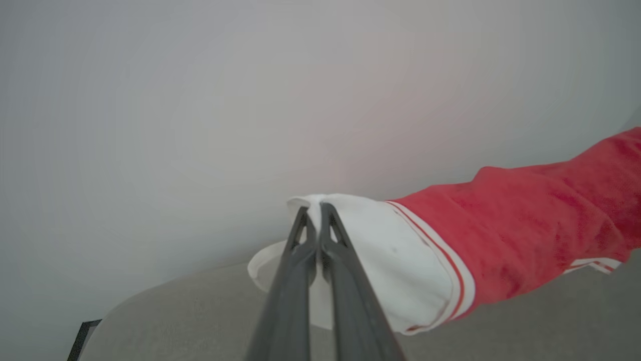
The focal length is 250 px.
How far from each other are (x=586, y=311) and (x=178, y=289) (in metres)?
0.499

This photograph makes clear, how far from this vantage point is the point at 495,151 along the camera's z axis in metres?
0.430

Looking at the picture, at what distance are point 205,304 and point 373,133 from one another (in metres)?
0.336

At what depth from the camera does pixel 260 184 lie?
1.303 feet

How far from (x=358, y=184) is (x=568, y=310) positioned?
11.58 inches

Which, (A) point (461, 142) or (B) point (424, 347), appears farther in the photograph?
(A) point (461, 142)

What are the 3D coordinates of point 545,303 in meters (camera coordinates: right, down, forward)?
(0.246, 0.139, 0.254)

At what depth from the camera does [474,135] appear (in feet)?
1.337

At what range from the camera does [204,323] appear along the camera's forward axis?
0.298 meters

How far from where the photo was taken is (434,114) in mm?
386

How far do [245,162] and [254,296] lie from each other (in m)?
0.188

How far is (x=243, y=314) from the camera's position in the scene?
298mm

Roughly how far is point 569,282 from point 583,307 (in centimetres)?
2.9

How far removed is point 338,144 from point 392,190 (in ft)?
0.460

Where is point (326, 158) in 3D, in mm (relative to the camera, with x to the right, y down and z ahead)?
(11, -26, 385)

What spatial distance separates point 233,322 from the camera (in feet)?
0.959

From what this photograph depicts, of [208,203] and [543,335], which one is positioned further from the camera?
[208,203]

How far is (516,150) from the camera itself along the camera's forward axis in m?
0.438

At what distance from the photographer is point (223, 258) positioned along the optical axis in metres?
0.478

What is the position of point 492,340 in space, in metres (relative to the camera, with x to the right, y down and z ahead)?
(0.173, 0.166, 0.237)

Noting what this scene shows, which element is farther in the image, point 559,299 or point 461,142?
point 461,142
